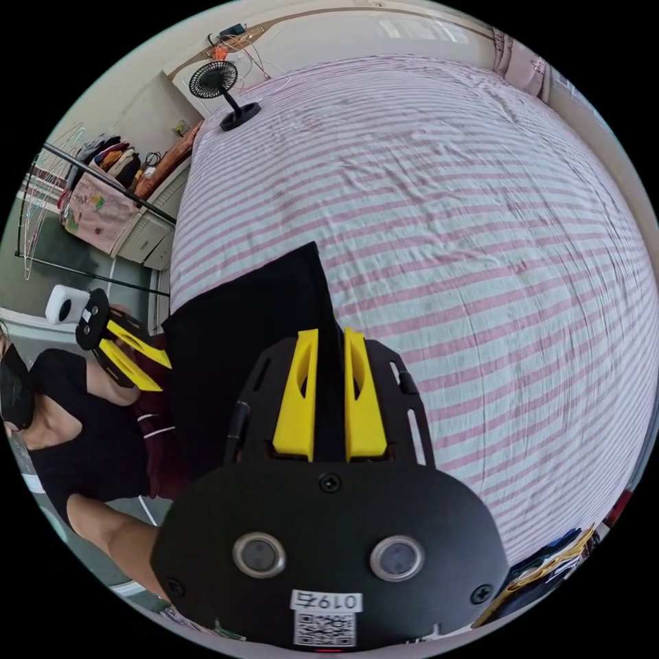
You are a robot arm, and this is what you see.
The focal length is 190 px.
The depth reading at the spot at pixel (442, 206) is 31 cm.
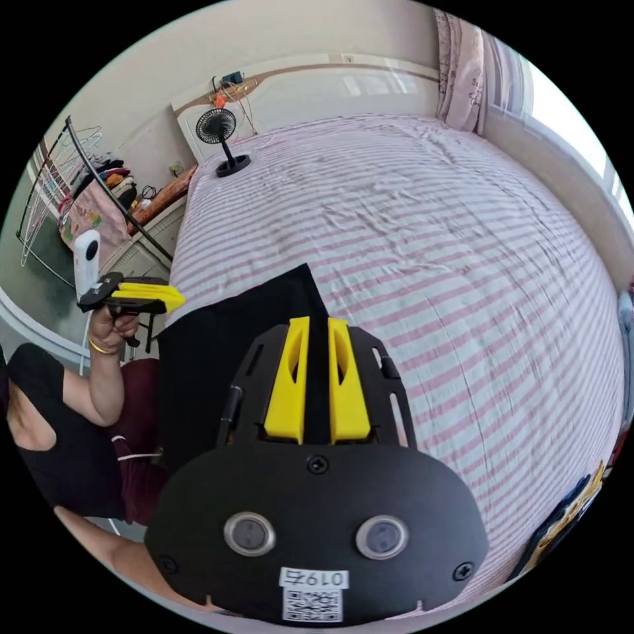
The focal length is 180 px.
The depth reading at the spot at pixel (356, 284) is 43 cm.
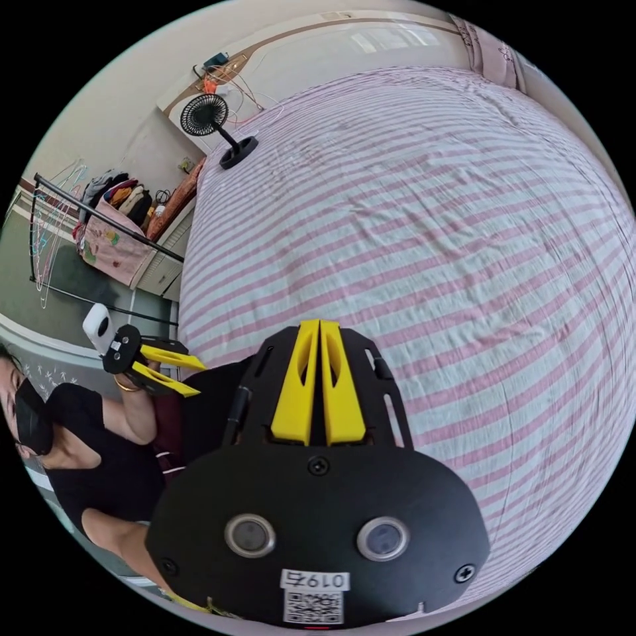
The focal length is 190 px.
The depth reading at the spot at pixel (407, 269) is 29 cm.
